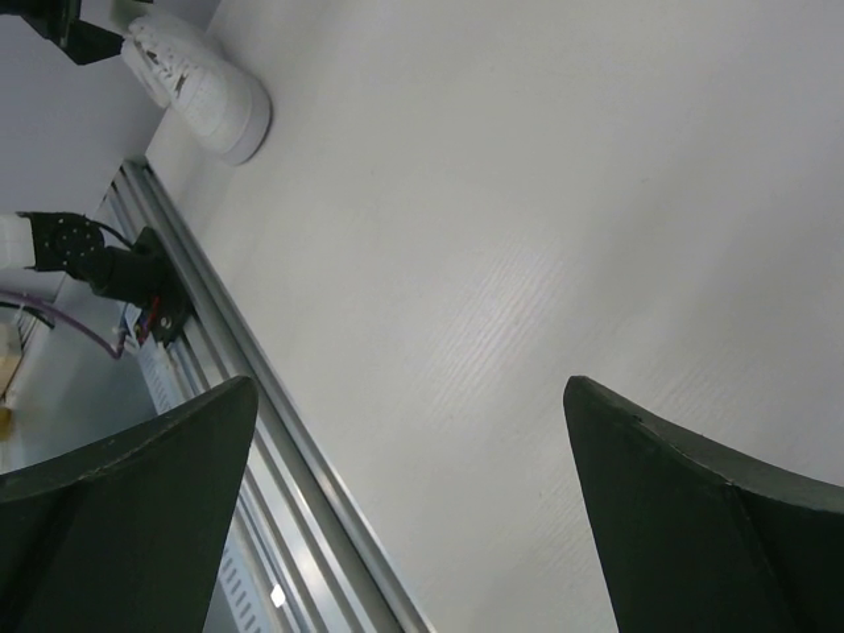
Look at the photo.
Please tell me the depth of the white sneaker as seen from the camera. Roughly is fine. -> About 56 cm from the camera.
How long do you think the white sneaker is? Roughly is fine. -> I'd put the white sneaker at 20 cm.
Let's figure out how wide the white sneaker is. Roughly is fine. -> Best guess: 8 cm.
